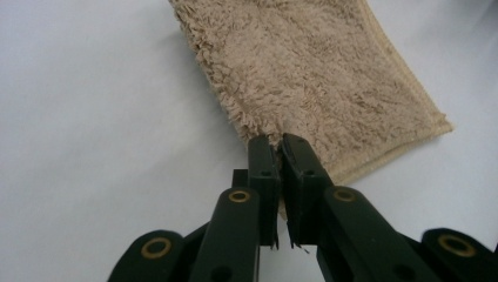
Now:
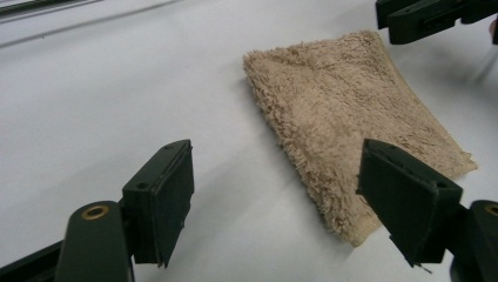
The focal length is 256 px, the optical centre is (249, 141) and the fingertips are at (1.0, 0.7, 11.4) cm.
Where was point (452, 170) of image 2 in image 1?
[415, 134]
